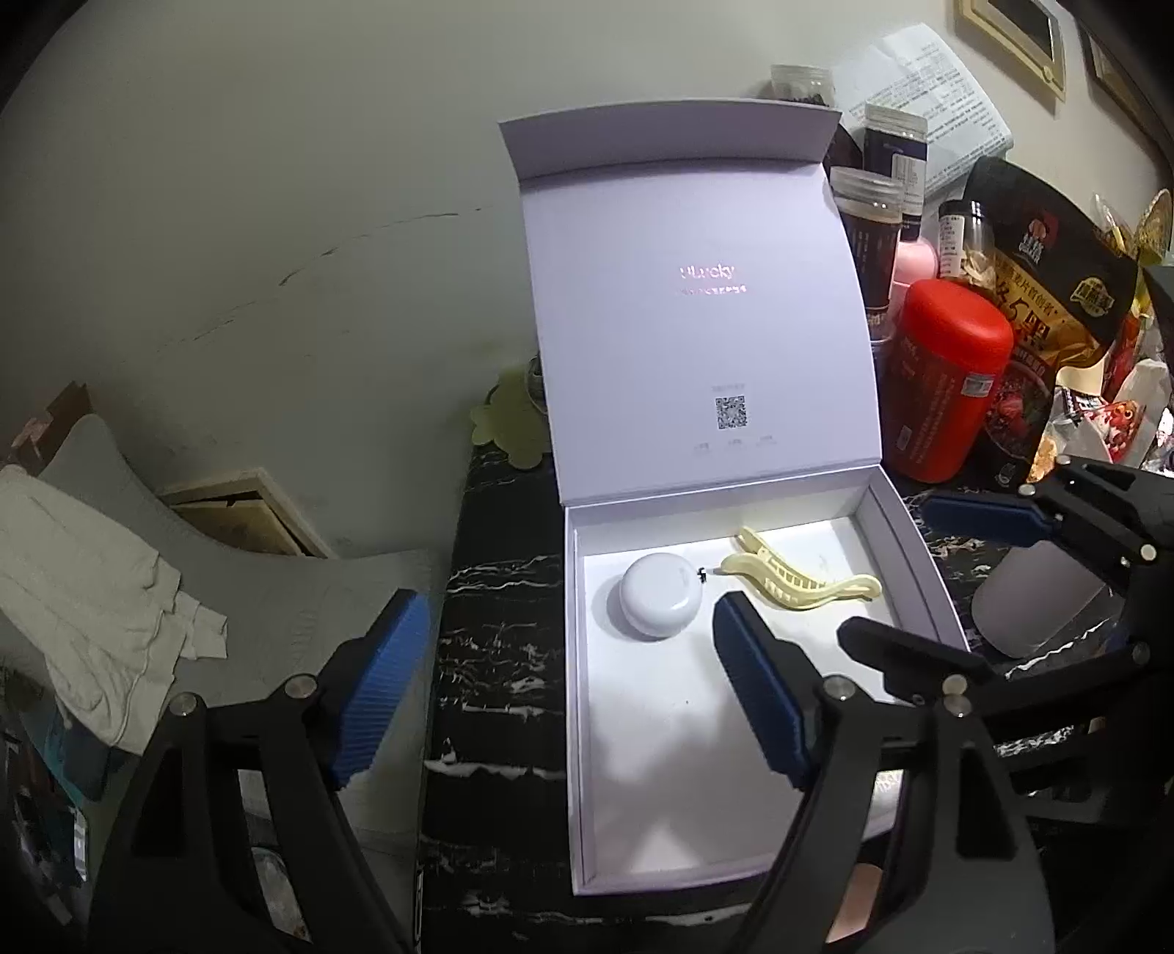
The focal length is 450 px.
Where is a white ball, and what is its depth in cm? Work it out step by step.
Pixel: (658, 588)
Opposite edges: (630, 623), (689, 564)
Apparent size = √((689 − 630)² + (623 − 564)²) = 83 px
Real size ≈ 4.9 cm
Depth = focal length × real size ÷ apparent size = 450 × 4.9 ÷ 83 = 26.6 cm
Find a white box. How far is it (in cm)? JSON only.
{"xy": [695, 276], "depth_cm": 25.5}
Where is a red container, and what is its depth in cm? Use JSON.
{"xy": [952, 346], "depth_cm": 22.0}
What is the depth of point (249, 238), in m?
0.363
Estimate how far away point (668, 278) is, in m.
0.256
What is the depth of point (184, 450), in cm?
58.8
